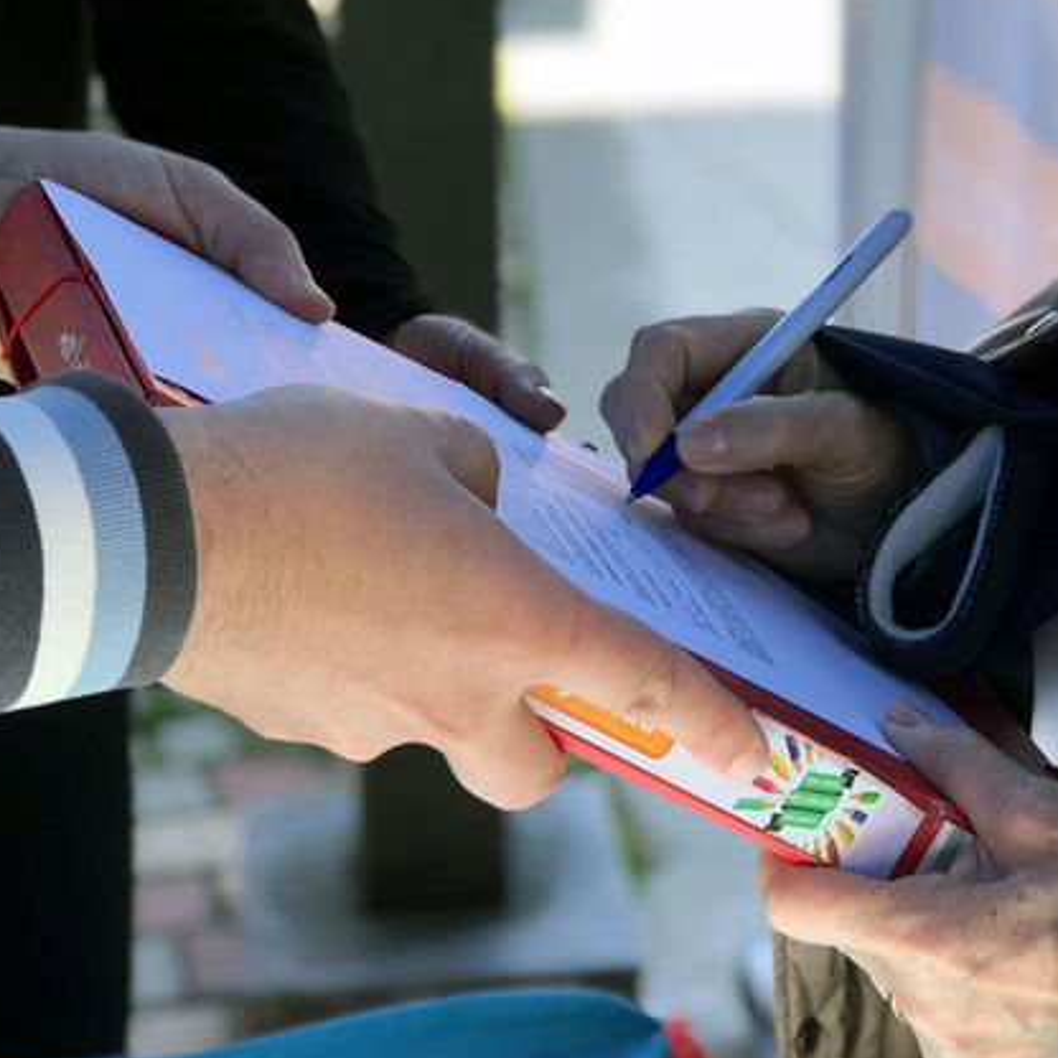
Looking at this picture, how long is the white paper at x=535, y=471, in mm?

290 mm

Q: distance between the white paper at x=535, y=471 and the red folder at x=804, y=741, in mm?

148 mm

